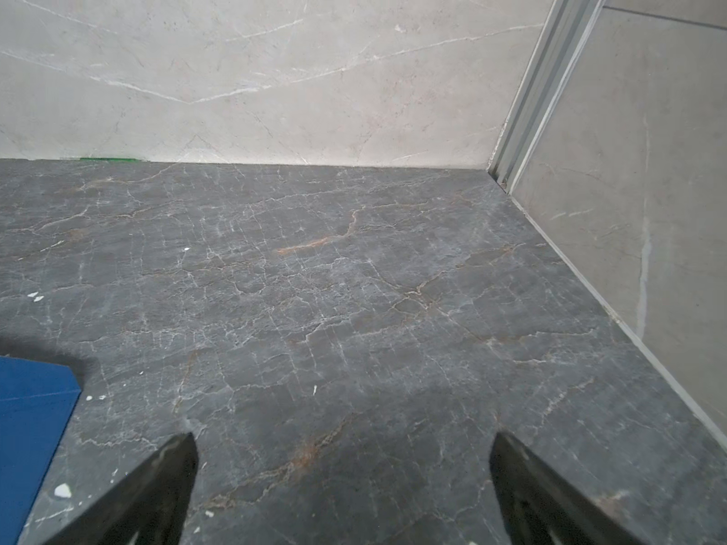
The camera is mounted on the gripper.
Point <695, 348>: how much farther than point <193, 445>?
17.6 centimeters, approximately.

distance camera point <546, 517>
It's 7.1 centimeters away.

What depth would a depth sensor at the camera report for point <184, 215>?
I'd estimate 30.4 centimeters.

Quick one: depth of point <152, 349>?
Depth: 20.2 centimeters.

